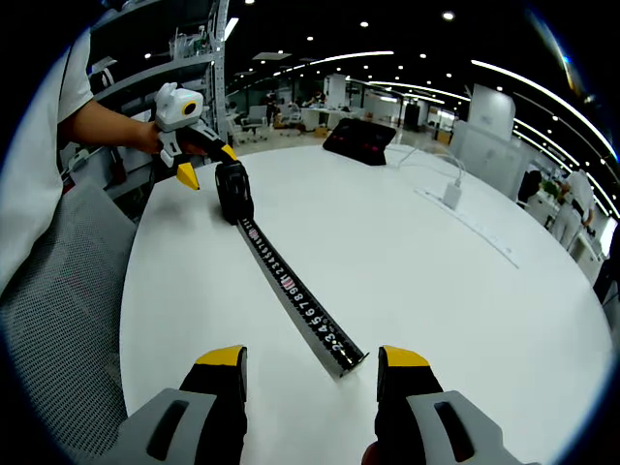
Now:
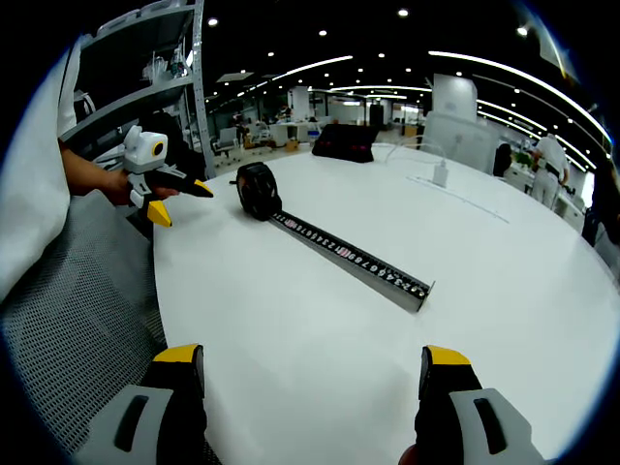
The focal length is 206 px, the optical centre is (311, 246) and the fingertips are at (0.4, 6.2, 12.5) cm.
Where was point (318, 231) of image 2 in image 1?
[273, 250]
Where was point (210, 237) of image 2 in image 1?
[180, 234]
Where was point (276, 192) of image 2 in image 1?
[249, 195]
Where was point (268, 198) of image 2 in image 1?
[242, 200]
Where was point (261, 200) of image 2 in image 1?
[233, 202]
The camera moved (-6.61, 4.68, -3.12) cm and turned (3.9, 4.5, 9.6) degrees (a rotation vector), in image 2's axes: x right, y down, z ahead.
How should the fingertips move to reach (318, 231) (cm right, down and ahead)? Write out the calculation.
Match in image 1: (273, 250)
Lens distortion: small
Corrected for the turn = (273, 250) rotated by (-3.9, -4.5, -9.6) degrees = (258, 272)
Shift in x = 258 − 318 = -60 px
Pixels from centre = 258 − 311 = -53 px
Depth = (focal length × move right − pixels from centre × move ahead) / shift = (206 × (-6.61) − (-53) × (-3.12)) / (-60) = (-1361.66 − 165.36) / (-60) = -1527.02 / (-60) = 25.5 cm
Right of the camera = (x − centre x) × depth / focal length = (318 − 311) × 25.5 / 206 = 0.9 cm
Down from the camera = (y − centre y) × depth / focal length = (231 − 246) × 25.5 / 206 = -1.9 cm
Offset = (right, down, depth) − fingertips = (0.9, -1.9, 25.5) − (0.4, 6.2, 12.5) = (0.5, -8.1, 13.0) cm
Between the fingers? no
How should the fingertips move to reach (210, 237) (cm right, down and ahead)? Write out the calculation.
Match in image 1: (180, 234)
Lens distortion: too large to triangulate
Depth by eye ≈ 28.6 cm
Right of the camera ≈ -15.4 cm
Down from the camera ≈ -1.3 cm
Offset = (right, down, depth) − fingertips = (-15.4, -1.3, 28.6) − (0.4, 6.2, 12.5) = (-15.8, -7.5, 16.1) cm
Between the fingers? no
